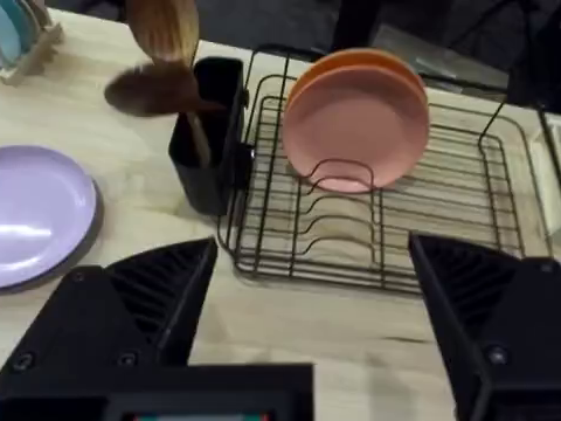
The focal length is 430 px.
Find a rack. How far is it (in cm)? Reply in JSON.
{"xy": [307, 234], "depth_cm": 53.2}
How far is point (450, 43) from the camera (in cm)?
211.8
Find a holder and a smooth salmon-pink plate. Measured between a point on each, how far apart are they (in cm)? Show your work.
Holder: at (209, 183), depth ≈ 42.3 cm
Smooth salmon-pink plate: at (357, 115), depth ≈ 50.7 cm
Difference in the image plane ≈ 17.7 cm
Depth difference = 50.7 − 42.3 = 8.4 cm
Total distance = √(difference in the image plane² + depth difference²) = √(17.7² + 8.4²) = 19.6 cm
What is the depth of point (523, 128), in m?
0.690
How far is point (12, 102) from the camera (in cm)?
55.8
